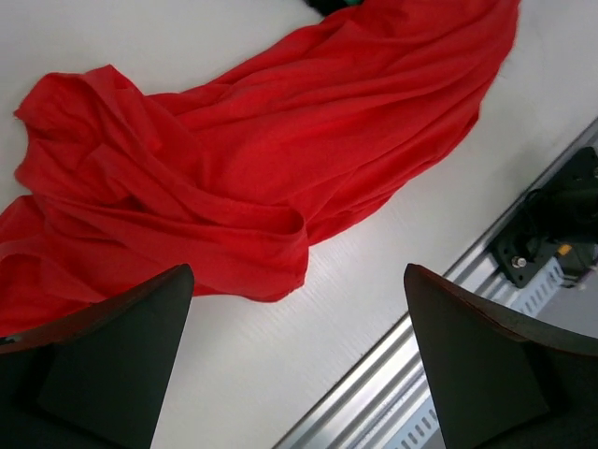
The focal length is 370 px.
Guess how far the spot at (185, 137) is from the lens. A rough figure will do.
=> 27 cm
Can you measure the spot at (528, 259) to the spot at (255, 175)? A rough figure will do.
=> 34 cm
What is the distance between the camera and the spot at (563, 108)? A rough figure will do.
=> 45 cm
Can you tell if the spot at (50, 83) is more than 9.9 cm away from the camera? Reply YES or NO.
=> YES
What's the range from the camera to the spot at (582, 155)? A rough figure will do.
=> 45 cm
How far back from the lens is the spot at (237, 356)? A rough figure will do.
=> 33 cm
